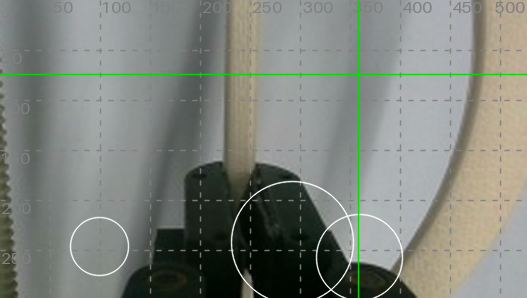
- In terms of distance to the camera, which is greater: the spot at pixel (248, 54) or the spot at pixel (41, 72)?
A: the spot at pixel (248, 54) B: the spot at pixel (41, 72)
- B: the spot at pixel (41, 72)
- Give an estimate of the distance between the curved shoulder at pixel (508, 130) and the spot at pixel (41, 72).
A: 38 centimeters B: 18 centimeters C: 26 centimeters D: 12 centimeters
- D: 12 centimeters
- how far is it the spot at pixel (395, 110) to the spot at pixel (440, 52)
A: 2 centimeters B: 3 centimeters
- B: 3 centimeters
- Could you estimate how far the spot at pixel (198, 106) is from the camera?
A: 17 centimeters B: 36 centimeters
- A: 17 centimeters
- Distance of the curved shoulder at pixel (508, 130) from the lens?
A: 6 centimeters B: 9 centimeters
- B: 9 centimeters
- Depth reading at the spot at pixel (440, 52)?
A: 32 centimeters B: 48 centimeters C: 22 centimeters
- C: 22 centimeters
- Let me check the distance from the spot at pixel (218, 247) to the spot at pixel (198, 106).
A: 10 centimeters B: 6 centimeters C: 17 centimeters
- A: 10 centimeters
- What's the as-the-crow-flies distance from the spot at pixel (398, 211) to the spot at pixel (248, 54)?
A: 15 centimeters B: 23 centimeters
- A: 15 centimeters
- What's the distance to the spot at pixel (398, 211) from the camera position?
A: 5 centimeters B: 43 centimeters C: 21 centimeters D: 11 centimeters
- C: 21 centimeters
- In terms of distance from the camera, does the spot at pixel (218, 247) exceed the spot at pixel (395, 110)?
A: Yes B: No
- B: No
